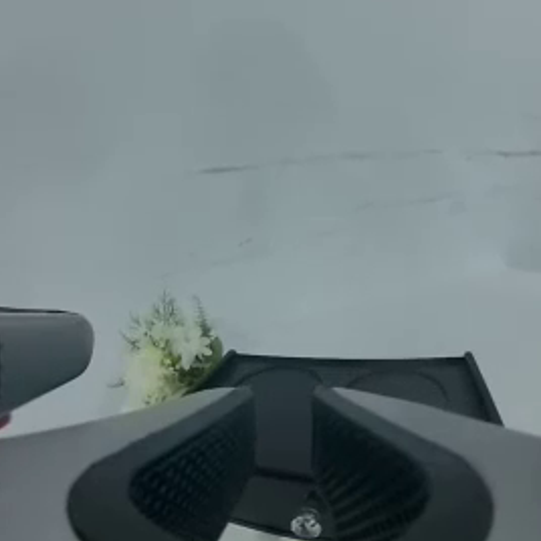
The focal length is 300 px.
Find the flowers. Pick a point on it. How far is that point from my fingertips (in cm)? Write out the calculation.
Where the fingertips would meet: pixel (259, 385), depth ≈ 10.7 cm
Flowers: pixel (170, 344), depth ≈ 34.2 cm
Ahead = object depth − fingertip depth = 34.2 − 10.7 = 23.5 cm
Right of the fingertips ≈ -12.1 cm
Down from the fingertips ≈ 6.8 cm
Straight-line distance = √(ahead² + right² + down²) = √(23.5² + (-12.1)² + 6.8²) = 27.3 cm
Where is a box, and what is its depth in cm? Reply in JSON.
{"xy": [406, 380], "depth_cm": 22.6}
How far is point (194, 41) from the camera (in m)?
0.455
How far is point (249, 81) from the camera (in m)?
0.484
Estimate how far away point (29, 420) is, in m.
0.392
